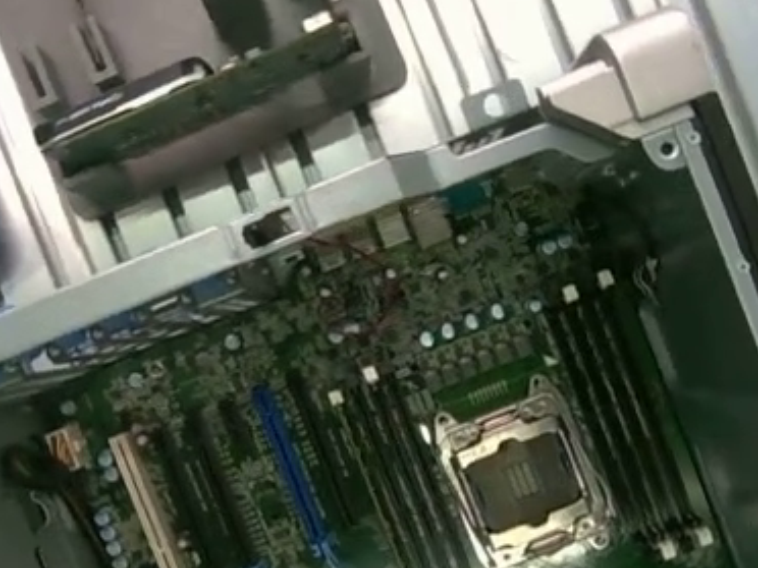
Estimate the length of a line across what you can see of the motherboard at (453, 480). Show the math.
Actual size ≈ 32.5 cm
Endpoints: (110, 567), (677, 424)
Apparent size = sqrt((677 - 110)^2 + (567 - 424)^2) = 585 px
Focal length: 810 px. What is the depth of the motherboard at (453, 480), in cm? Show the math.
Depth = focal length * actual size / apparent size = 810 * 32.5 / 585 = 45.0 cm
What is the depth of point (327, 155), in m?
0.47
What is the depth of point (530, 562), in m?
0.45
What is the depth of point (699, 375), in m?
0.40
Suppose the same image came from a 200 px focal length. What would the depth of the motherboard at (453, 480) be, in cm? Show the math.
Depth = focal length * actual size / apparent size = 200 * 32.5 / 585 = 11.1 cm
